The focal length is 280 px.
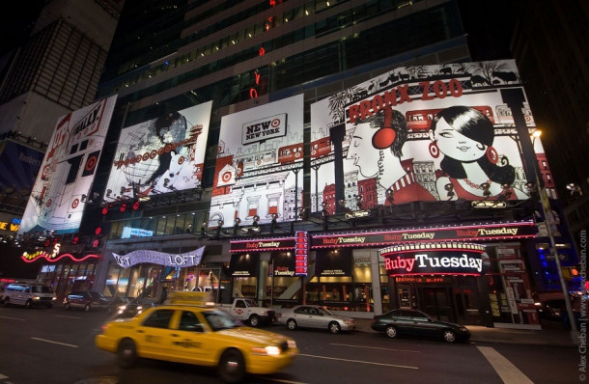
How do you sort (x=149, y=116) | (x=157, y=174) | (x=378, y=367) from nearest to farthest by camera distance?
(x=378, y=367)
(x=157, y=174)
(x=149, y=116)

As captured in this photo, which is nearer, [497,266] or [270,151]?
[497,266]

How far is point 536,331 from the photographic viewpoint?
641 inches

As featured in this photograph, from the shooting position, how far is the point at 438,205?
65.3 ft

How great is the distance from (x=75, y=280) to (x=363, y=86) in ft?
131

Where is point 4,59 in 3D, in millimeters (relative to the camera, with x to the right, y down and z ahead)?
(-77231, -35339, 75562)

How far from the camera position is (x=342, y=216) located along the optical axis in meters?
22.3

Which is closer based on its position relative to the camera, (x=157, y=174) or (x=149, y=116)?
(x=157, y=174)

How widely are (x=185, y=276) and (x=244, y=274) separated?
7538 millimetres

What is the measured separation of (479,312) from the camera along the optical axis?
59.1 ft

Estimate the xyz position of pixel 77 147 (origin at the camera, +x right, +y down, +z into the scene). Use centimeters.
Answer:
(-3071, -636, 4022)

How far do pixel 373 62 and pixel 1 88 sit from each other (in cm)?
9514

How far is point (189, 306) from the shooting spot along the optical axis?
7246 millimetres

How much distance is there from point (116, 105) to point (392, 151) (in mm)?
44729

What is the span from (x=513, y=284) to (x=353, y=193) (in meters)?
11.8

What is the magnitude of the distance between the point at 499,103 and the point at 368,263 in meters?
15.9

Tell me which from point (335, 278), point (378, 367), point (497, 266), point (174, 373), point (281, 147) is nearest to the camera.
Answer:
point (174, 373)

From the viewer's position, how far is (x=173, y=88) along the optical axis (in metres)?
41.5

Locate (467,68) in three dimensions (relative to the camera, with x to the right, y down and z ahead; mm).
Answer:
(14309, -10244, 23438)

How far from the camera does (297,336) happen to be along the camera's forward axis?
13844 millimetres

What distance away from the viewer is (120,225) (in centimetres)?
3516

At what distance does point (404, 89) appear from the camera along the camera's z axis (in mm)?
23641

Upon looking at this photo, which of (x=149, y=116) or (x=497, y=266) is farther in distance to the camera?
(x=149, y=116)
